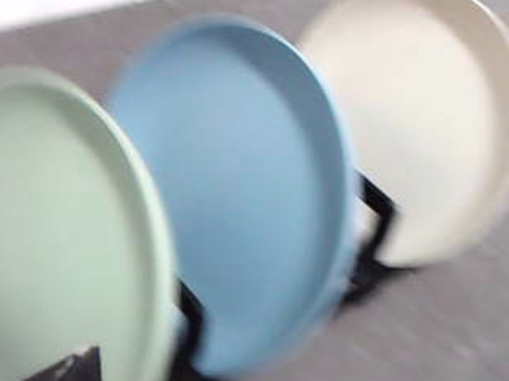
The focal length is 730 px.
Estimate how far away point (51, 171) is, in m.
0.386
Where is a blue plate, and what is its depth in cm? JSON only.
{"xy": [234, 125], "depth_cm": 45.4}
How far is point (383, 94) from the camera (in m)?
0.558
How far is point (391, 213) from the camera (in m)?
0.497
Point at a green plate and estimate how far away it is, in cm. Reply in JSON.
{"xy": [33, 255], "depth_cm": 39.5}
